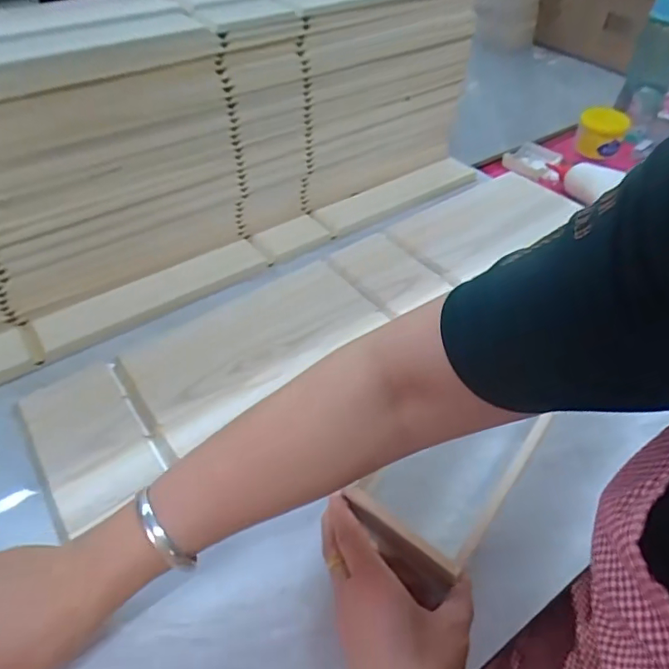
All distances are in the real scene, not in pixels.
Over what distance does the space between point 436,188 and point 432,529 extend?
505mm

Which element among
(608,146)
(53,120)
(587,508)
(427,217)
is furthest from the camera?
(608,146)

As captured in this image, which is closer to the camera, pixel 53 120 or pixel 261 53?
pixel 53 120

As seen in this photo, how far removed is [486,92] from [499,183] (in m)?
0.45

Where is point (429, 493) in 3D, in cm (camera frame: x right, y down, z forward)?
(7.9, 13.3, 42.6)

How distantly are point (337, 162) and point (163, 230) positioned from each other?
25.1 centimetres

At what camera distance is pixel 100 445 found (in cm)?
46.3

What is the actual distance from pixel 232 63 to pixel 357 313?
0.970ft

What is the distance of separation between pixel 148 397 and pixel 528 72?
108.5 cm

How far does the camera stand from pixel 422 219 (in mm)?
712

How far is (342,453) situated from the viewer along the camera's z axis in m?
0.30

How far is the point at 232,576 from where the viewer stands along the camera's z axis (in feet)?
1.27

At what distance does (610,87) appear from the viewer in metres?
1.15

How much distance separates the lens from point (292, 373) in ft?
1.72

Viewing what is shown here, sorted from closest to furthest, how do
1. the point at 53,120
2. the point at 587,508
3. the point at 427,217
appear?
the point at 587,508 < the point at 53,120 < the point at 427,217

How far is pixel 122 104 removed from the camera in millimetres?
497

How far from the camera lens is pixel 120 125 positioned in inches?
20.02

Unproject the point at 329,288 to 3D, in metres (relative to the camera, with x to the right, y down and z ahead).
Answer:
(-0.006, -0.055, 0.611)

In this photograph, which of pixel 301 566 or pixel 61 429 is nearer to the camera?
pixel 301 566

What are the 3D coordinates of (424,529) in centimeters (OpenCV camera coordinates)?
(7.4, 15.9, 41.7)

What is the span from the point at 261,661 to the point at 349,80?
616 millimetres

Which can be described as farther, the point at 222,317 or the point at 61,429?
the point at 222,317

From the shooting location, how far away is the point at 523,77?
3.674 feet
